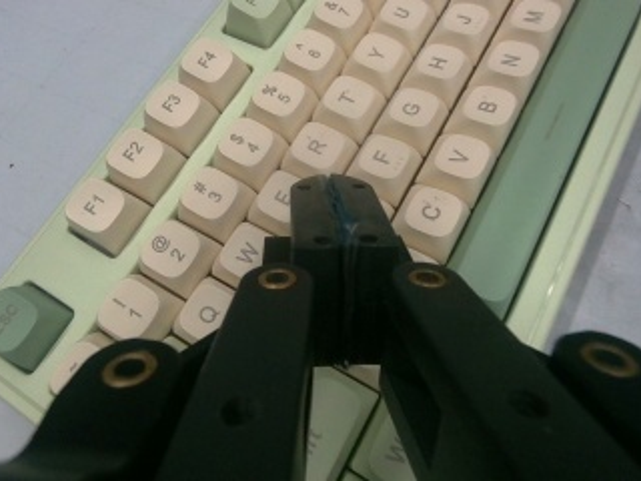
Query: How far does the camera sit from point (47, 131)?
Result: 185 mm
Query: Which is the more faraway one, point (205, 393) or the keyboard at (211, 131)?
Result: the keyboard at (211, 131)
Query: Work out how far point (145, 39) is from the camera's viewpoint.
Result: 199 mm
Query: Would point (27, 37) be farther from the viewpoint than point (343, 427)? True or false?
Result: true
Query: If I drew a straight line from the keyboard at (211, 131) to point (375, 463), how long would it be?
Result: 104 mm
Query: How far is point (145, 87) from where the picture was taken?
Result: 188 mm
